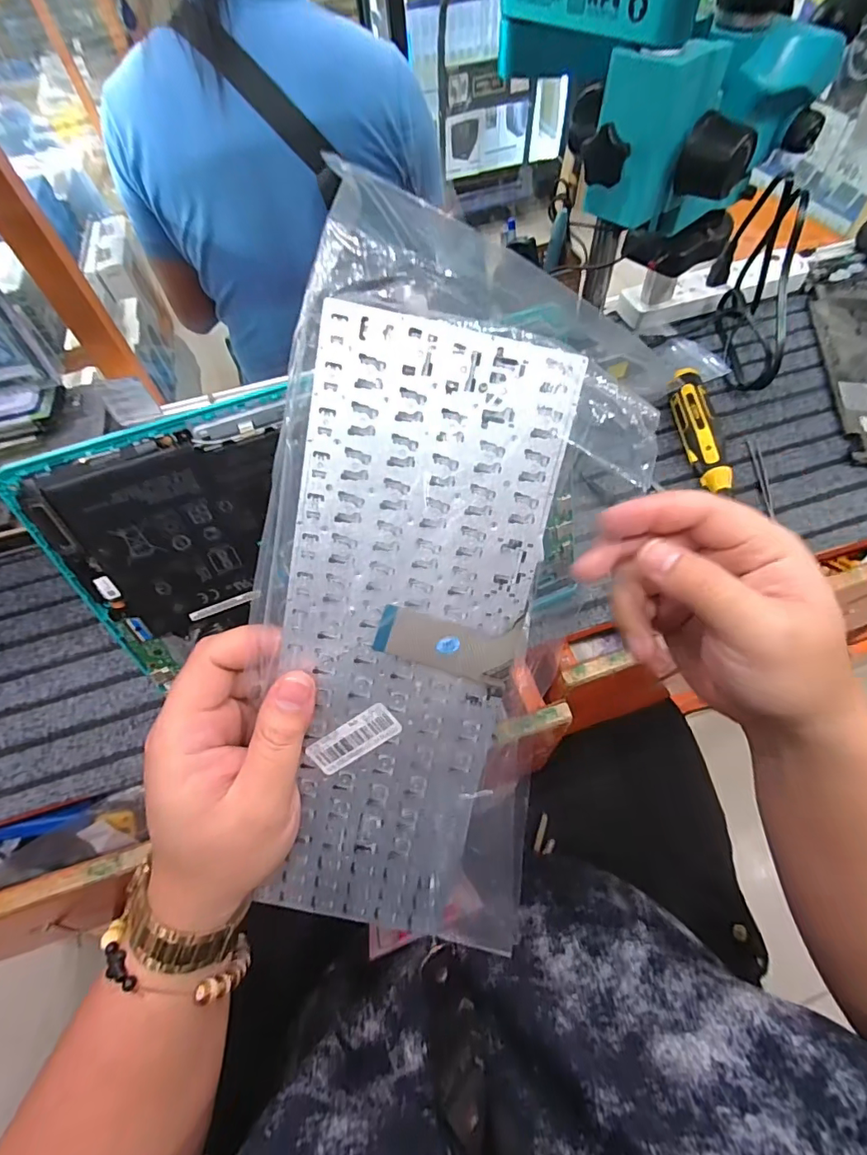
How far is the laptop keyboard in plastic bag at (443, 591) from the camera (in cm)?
23.9
